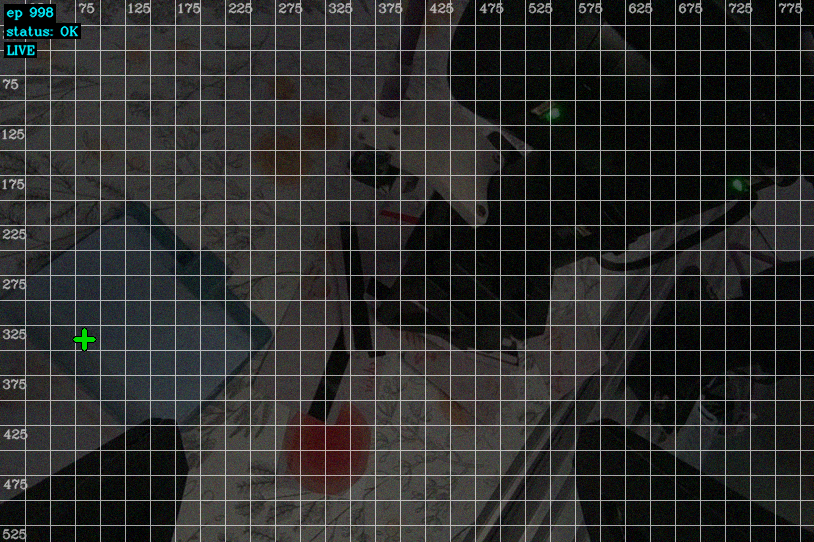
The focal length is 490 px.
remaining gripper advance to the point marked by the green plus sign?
The point marked by the green plus sign is 116 mm ahead.

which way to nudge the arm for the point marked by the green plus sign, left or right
I'm going with left.

